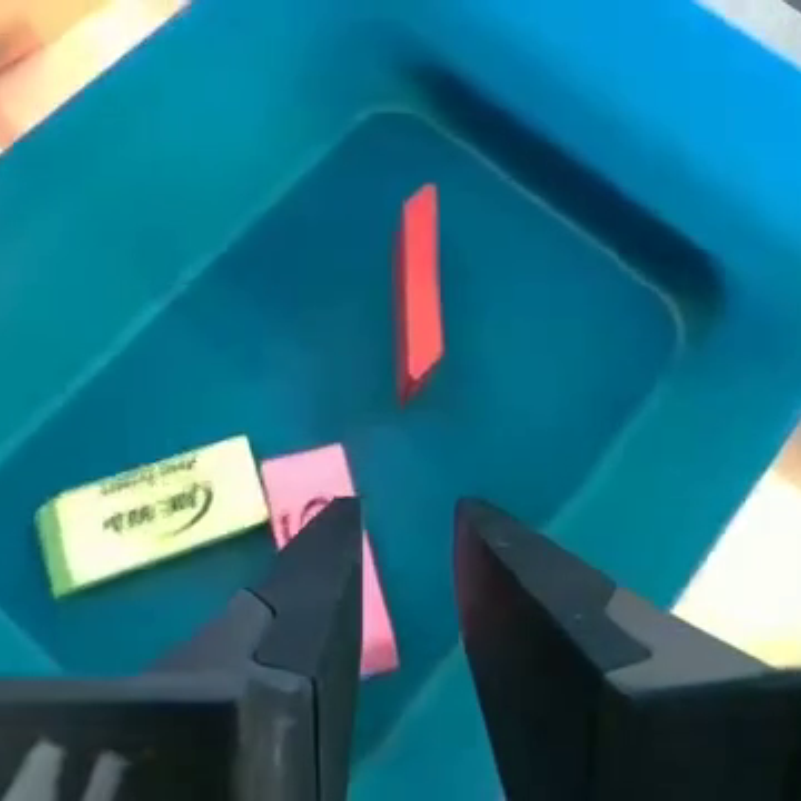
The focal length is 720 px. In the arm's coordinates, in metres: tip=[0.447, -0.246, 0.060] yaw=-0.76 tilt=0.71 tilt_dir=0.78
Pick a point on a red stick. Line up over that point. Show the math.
Red stick: pixel (417, 290)
Going straight down, the gripper lands at: (386, 573)
Error right in the image ≈ 0.006 m
Error up in the image ≈ 0.060 m
Image right, in the arm's axes = (cos(yaw), sin(yaw)) = (cos(-0.76), sin(-0.76)) = (0.725, -0.689)
Image up, in the arm's axes = (-sin(yaw), cos(yaw)) = (0.689, 0.725)
Move = error right × image right + error up × image up = 0.006 × (0.725, -0.689) + 0.060 × (0.689, 0.725) = (0.046, 0.039) m
Target = tip + move = (0.447, -0.246) + (0.046, 0.039) = (0.493, -0.207) m
Distance to move = √(0.046² + 0.039²) = 0.060 m
Already lined up (within 0.02 m)? 0.060 ≥ 0.02, so no
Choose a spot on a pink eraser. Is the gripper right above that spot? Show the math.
Pink eraser: pixel (308, 479)
Going straight down, the gripper lands at: (386, 573)
Error right in the image ≈ -0.018 m
Error up in the image ≈ 0.020 m
Image right, in the arm's axes = (cos(yaw), sin(yaw)) = (cos(-0.76), sin(-0.76)) = (0.725, -0.689)
Image up, in the arm's axes = (-sin(yaw), cos(yaw)) = (0.689, 0.725)
Move = error right × image right + error up × image up = -0.018 × (0.725, -0.689) + 0.020 × (0.689, 0.725) = (0.001, 0.027) m
Target = tip + move = (0.447, -0.246) + (0.001, 0.027) = (0.448, -0.219) m
Distance to move = √(0.001² + 0.027²) = 0.027 m
Lined up (within 0.02 m)? 0.027 ≥ 0.02, so no
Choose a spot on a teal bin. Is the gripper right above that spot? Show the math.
Teal bin: pixel (735, 201)
Going straight down, the gripper lands at: (386, 573)
Error right in the image ≈ 0.075 m
Error up in the image ≈ 0.075 m
Image right, in the arm's axes = (cos(yaw), sin(yaw)) = (cos(-0.76), sin(-0.76)) = (0.725, -0.689)
Image up, in the arm's axes = (-sin(yaw), cos(yaw)) = (0.689, 0.725)
Move = error right × image right + error up × image up = 0.075 × (0.725, -0.689) + 0.075 × (0.689, 0.725) = (0.106, 0.003) m
Target = tip + move = (0.447, -0.246) + (0.106, 0.003) = (0.553, -0.243) m
Distance to move = √(0.106² + 0.003²) = 0.106 m
Lined up (within 0.02 m)? 0.106 ≥ 0.02, so no
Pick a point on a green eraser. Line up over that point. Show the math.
Green eraser: pixel (150, 517)
Going straight down, the gripper lands at: (386, 573)
Error right in the image ≈ -0.053 m
Error up in the image ≈ 0.011 m
Image right, in the arm's axes = (cos(yaw), sin(yaw)) = (cos(-0.76), sin(-0.76)) = (0.725, -0.689)
Image up, in the arm's axes = (-sin(yaw), cos(yaw)) = (0.689, 0.725)
Move = error right × image right + error up × image up = -0.053 × (0.725, -0.689) + 0.011 × (0.689, 0.725) = (-0.031, 0.044) m
Target = tip + move = (0.447, -0.246) + (-0.031, 0.044) = (0.416, -0.202) m
Distance to move = √((-0.031)² + 0.044²) = 0.054 m
Already lined up (within 0.02 m)? 0.054 ≥ 0.02, so no
